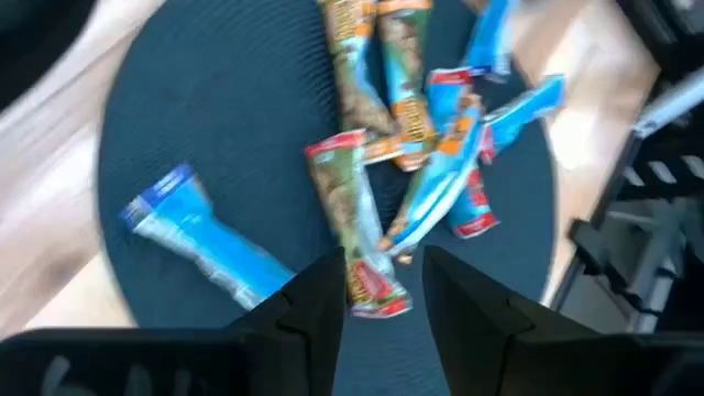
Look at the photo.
How far forward until the jaws are level with the blue bar near (204, 238), in millimeters? No need to be exact.
Approx. 86mm.
Tell me the sideways offset of the green-and-red bar near (354, 215) relative to the end effector. Answer in millimeters. No need to be exact.
Left by 10mm.
how far forward must the claw go to be level with the green-and-red bar near (354, 215)
Answer in millimeters. No need to be exact.
Approx. 127mm.
